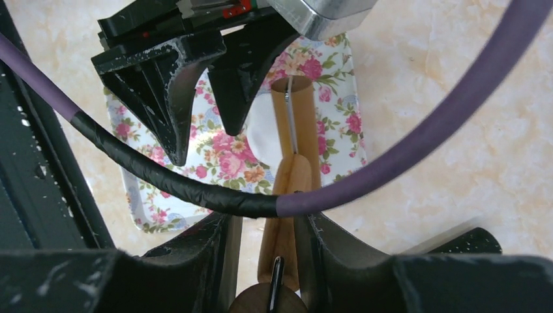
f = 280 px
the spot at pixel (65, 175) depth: 0.366 meters
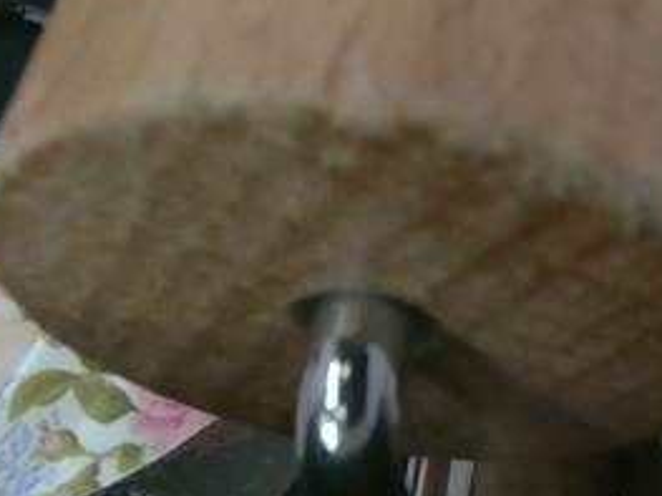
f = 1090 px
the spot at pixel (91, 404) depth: 0.236 meters
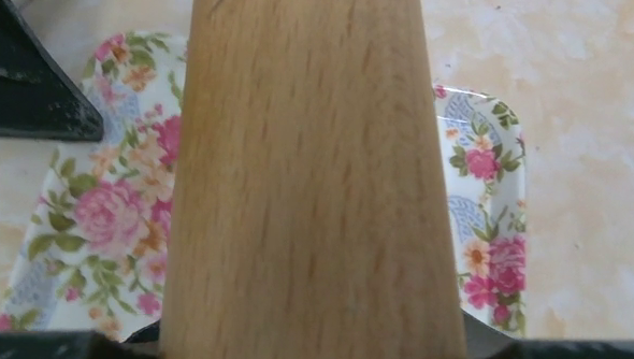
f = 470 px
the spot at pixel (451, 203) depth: 0.231 meters
